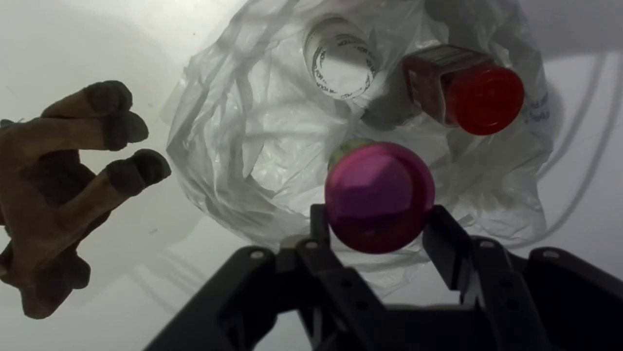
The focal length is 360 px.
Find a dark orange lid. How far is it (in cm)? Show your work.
Pixel: (485, 94)
Endpoints: (451, 82), (517, 115)
Apparent size = √((517 − 451)² + (115 − 82)²) = 74 px
True size ≈ 4.6 cm
Distance = focal length × true size ÷ apparent size = 360 × 4.6 ÷ 74 = 22.4 cm
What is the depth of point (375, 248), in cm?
16.9
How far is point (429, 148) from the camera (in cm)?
34.6
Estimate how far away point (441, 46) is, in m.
0.30
